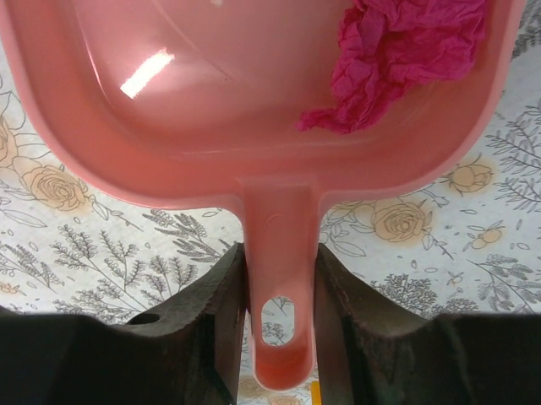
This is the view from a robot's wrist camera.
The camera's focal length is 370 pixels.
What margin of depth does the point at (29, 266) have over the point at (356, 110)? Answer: ~9.6 centimetres
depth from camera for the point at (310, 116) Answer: ~12.9 centimetres
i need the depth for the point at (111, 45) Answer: ~12.3 centimetres
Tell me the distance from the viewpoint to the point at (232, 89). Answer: ~13.3 centimetres
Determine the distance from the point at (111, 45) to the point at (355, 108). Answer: ~8.4 centimetres
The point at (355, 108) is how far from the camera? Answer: ~12.1 centimetres
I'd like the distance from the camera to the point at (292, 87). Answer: ~13.3 centimetres
